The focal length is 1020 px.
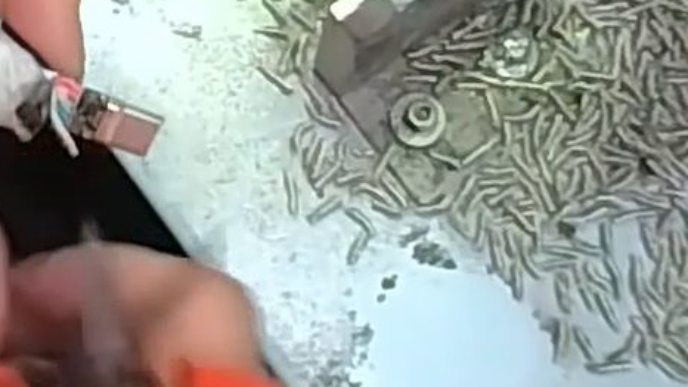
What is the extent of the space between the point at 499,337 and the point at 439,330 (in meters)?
0.013

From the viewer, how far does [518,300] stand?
0.753ft

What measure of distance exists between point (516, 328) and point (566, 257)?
1.9 centimetres

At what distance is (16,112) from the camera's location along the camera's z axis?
160 millimetres

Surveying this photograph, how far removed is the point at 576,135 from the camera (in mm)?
237

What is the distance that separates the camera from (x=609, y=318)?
23.0 centimetres

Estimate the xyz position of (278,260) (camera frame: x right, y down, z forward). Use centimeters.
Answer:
(-1.5, 1.5, 22.5)

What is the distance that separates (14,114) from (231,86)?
0.257ft

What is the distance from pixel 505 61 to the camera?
0.772ft

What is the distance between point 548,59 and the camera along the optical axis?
238 millimetres

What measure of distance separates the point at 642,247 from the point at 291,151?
8.0 centimetres

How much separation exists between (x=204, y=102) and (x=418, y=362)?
74 mm

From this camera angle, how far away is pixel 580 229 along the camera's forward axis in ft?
0.765

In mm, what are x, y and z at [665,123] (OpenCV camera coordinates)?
(72, -16, 240)

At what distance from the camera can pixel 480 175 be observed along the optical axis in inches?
9.16

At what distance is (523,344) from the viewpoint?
0.228 metres

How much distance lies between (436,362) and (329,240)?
34mm

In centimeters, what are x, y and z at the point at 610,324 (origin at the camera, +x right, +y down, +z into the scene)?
(5.7, 2.8, 23.0)
